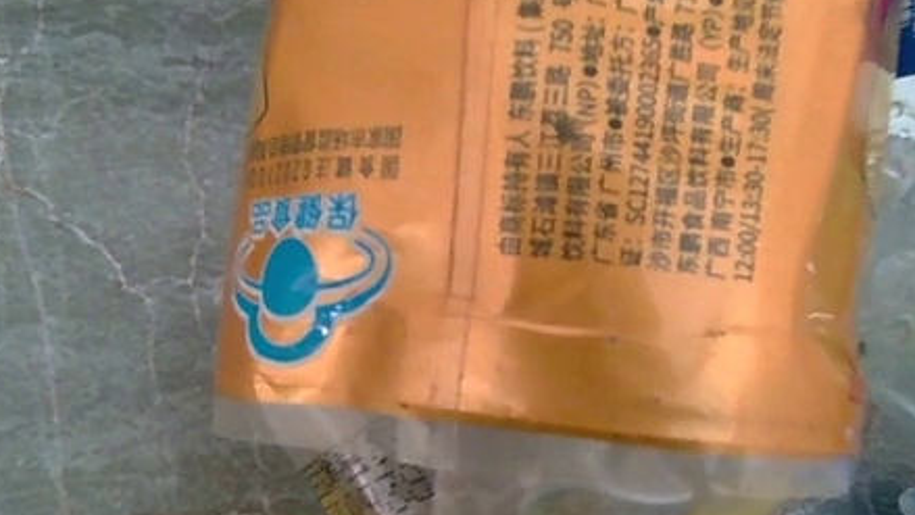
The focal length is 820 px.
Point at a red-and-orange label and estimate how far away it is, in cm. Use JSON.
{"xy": [553, 197], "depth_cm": 5.5}
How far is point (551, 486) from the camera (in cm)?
5.7
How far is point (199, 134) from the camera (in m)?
0.102
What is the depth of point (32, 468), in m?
0.094
